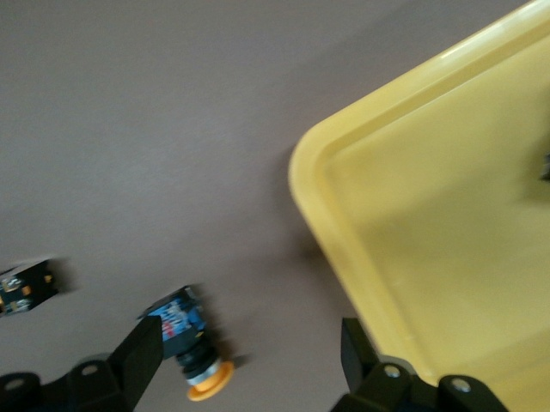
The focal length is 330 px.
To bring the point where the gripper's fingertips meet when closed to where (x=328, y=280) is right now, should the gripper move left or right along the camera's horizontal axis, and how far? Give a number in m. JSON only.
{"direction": "right", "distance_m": 0.050}

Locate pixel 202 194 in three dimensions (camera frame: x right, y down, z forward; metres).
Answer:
(-0.056, -0.010, 0.249)

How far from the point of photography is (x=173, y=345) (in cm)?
23.9

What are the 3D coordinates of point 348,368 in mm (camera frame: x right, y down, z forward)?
(29, 66, 135)

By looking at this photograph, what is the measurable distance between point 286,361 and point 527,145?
0.777 ft

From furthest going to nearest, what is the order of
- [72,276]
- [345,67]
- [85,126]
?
[72,276]
[85,126]
[345,67]

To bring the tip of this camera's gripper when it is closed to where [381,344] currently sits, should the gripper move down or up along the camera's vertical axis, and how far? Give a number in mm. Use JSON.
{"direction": "down", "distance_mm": 33}

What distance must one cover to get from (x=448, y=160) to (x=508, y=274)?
96mm

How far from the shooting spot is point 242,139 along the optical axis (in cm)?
23.9

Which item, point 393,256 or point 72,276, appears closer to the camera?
point 393,256

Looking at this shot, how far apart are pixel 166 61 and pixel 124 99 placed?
0.138ft

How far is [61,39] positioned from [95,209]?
12.5cm

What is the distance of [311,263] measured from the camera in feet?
0.82

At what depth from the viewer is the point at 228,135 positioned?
240 mm

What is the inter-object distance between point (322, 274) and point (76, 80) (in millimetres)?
231

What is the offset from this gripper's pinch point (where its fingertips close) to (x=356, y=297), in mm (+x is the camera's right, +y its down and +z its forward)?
(63, 0, 56)

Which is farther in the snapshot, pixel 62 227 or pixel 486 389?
pixel 62 227

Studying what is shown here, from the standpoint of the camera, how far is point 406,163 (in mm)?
232

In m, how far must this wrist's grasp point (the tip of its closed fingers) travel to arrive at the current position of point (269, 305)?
0.10

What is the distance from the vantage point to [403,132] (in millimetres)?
229

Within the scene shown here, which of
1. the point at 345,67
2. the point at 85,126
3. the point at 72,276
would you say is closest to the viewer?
the point at 345,67

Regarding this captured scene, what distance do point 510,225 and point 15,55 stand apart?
378mm

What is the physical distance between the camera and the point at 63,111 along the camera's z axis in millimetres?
245

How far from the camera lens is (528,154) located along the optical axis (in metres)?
0.23

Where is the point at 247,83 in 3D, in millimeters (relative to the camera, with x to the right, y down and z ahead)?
(-21, -87, 232)

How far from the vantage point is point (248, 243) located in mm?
253

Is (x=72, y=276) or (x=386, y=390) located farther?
(x=72, y=276)
